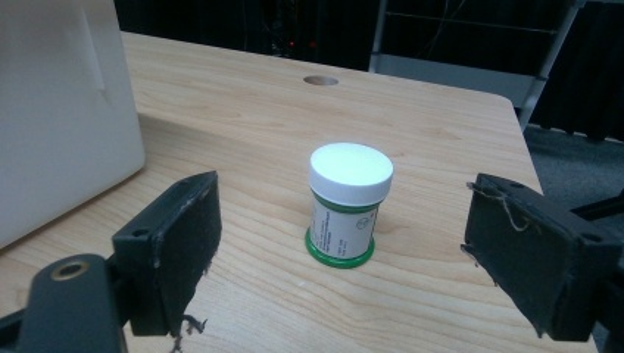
### Could you figure out which of pixel (587, 168) and the box wall at (59, 111) is farther away?
pixel (587, 168)

### Tell me the distance from the camera to pixel (533, 168).
About 27.8 centimeters from the camera.

### From the camera's point of view, is pixel (49, 190) or pixel (571, 34) farther away?
Pixel (571, 34) is further.

### Estimate the distance from the camera to pixel (545, 156).
That's 148.6 centimeters.

